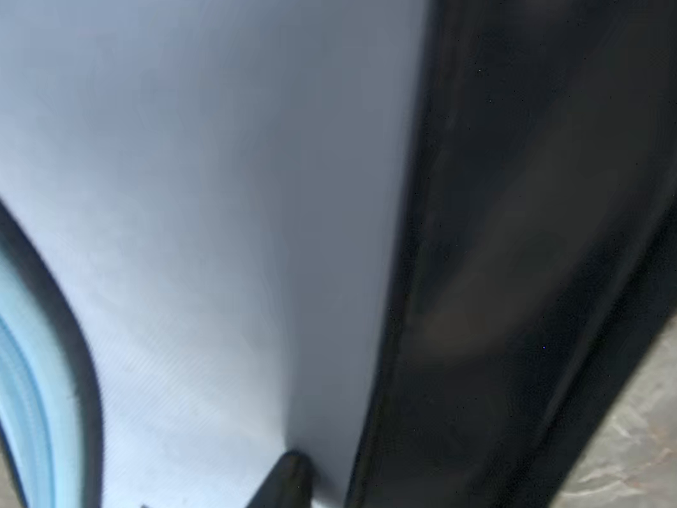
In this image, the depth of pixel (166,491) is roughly 4.7in.
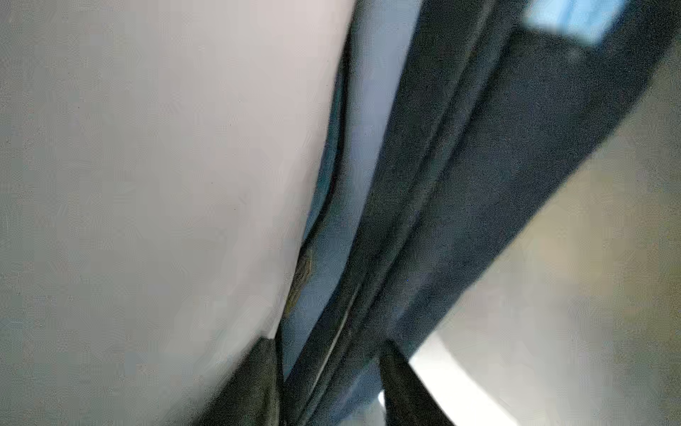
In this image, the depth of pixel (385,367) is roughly 3.2in.
